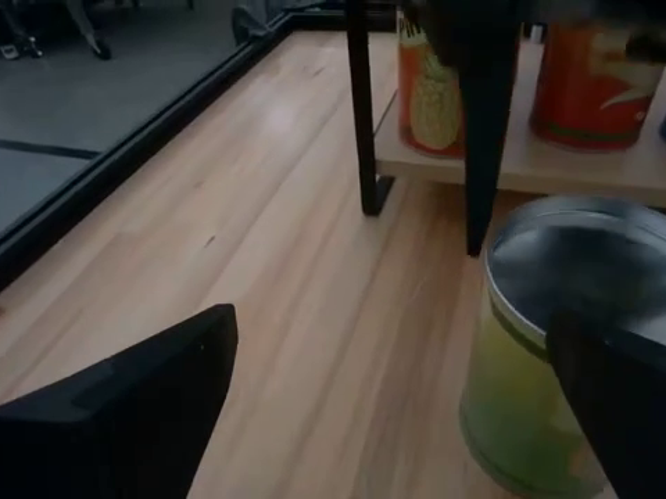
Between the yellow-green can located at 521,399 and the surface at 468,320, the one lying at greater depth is the surface at 468,320.
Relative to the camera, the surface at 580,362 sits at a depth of 91 millimetres.
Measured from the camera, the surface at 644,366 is 74 millimetres away.
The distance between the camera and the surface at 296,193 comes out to 338 millimetres.
